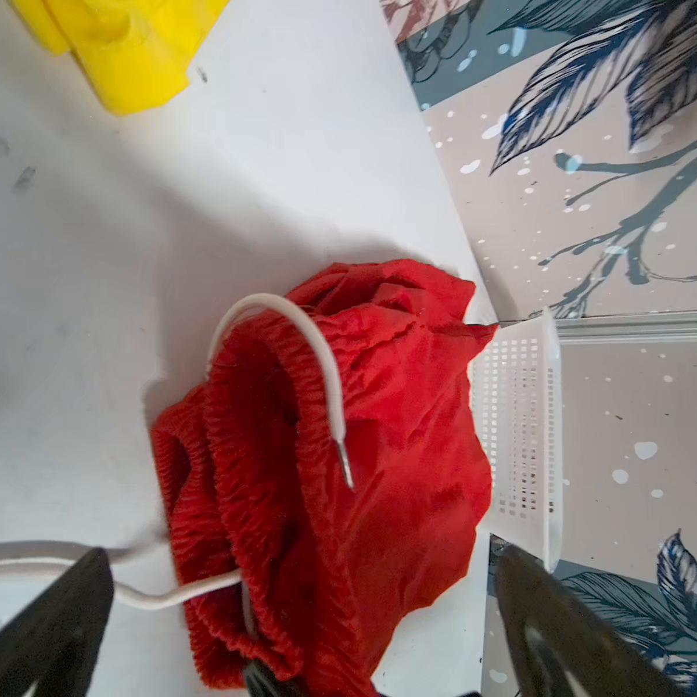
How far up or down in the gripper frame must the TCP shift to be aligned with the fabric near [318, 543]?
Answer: 0.031 metres down
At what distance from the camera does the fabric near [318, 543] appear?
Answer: 0.135 metres
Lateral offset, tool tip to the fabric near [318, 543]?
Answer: 0.007 metres right
